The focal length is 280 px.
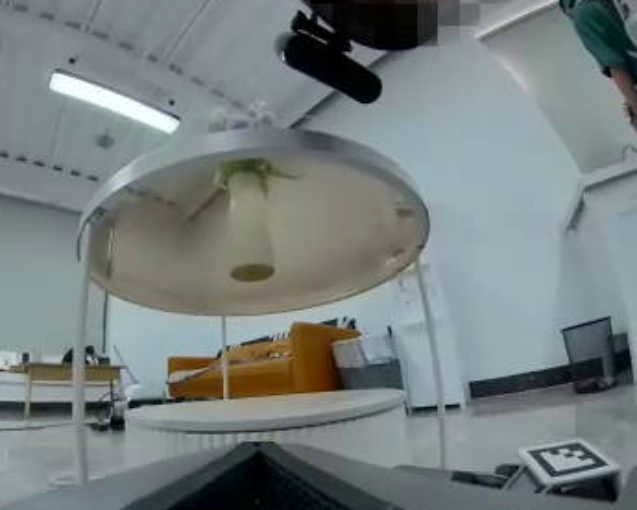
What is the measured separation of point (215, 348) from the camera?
2.78 metres

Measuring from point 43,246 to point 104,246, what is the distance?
346.8 cm

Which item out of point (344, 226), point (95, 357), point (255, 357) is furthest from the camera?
point (95, 357)

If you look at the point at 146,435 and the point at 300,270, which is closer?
the point at 146,435

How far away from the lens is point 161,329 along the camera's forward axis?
302.5 centimetres

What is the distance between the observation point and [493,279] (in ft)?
5.11

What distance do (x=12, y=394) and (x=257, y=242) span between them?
3262mm

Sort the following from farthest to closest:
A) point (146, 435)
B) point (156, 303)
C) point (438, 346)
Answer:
1. point (438, 346)
2. point (156, 303)
3. point (146, 435)

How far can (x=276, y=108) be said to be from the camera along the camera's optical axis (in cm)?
283.5

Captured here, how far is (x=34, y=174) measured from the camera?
7.504 feet

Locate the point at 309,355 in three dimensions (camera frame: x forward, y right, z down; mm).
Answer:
(1398, -36, 521)

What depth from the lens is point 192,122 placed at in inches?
105.60

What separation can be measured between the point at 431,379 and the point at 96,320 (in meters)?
3.34

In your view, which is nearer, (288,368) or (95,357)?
(288,368)

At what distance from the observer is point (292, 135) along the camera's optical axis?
0.24 m

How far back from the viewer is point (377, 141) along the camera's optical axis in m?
2.28

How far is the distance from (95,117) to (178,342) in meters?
2.80

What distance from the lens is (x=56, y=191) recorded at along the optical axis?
248.7cm

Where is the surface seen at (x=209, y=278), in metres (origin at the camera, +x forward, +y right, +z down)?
(0.447, -0.183, 0.036)

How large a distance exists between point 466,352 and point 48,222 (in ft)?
13.94

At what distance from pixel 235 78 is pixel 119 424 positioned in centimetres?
301.3

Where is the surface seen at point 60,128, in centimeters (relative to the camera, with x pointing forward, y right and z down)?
(210.4, -258.1, -149.4)

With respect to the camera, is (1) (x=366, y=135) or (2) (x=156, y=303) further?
(1) (x=366, y=135)
